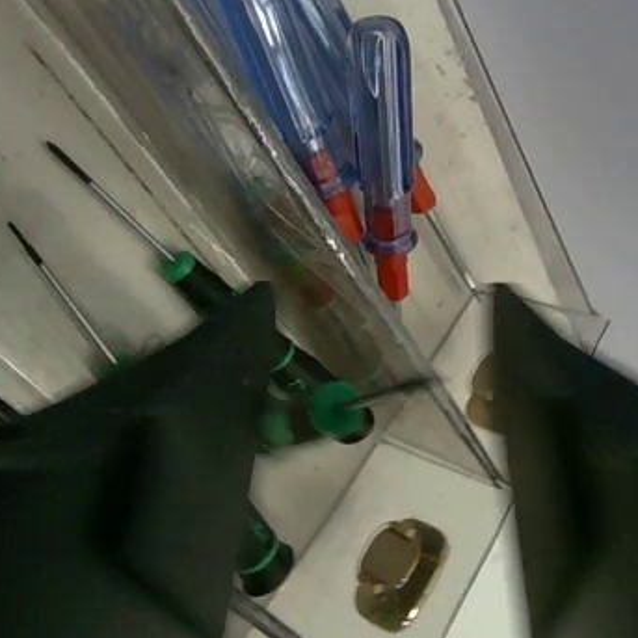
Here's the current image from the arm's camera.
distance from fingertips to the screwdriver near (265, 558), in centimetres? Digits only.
14.2

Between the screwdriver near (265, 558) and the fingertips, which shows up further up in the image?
the fingertips

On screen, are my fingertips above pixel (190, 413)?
yes

